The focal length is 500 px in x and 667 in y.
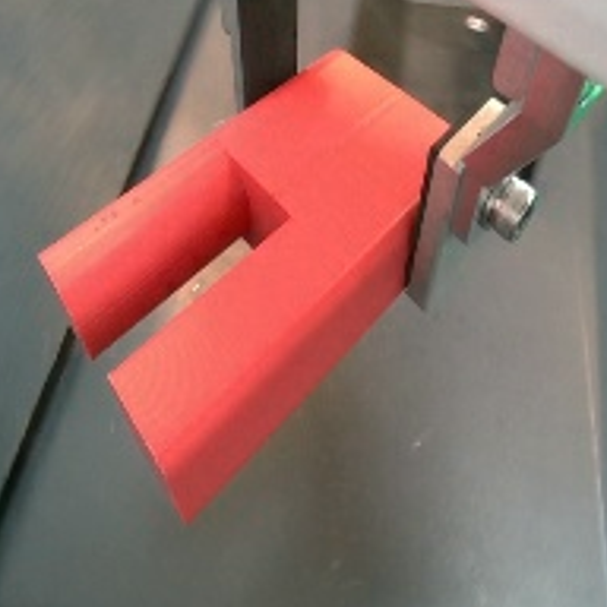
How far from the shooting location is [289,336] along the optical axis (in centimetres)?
11.4

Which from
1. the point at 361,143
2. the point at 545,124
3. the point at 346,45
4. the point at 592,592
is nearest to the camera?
the point at 545,124

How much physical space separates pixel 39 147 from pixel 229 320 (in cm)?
19.2

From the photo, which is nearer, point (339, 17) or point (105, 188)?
point (105, 188)

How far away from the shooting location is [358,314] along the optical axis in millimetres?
132

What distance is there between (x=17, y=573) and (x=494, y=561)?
19.6 centimetres

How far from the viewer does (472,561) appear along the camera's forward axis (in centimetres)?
19.8

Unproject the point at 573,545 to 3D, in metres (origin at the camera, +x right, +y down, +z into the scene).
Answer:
(0.109, 0.073, 0.198)

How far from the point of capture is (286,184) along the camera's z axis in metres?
0.138

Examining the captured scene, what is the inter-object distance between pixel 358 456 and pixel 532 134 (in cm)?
14.1

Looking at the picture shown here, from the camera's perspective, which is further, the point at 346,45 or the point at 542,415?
the point at 346,45

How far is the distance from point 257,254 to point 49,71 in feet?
0.676

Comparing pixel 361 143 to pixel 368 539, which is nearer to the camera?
pixel 361 143

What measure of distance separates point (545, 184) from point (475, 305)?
0.076m

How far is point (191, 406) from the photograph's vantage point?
105mm

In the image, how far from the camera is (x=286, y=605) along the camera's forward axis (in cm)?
19.7

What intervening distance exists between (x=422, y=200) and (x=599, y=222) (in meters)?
0.185

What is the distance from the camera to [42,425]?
0.235 metres

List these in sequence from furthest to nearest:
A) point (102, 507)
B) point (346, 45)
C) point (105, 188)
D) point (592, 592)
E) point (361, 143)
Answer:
point (346, 45)
point (105, 188)
point (102, 507)
point (592, 592)
point (361, 143)

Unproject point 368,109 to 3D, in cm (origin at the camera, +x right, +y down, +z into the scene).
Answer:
(2.0, -4.6, 15.4)

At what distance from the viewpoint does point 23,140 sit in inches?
9.80

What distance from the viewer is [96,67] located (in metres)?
0.284

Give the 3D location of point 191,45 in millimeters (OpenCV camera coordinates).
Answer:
(-79, -136, 343)
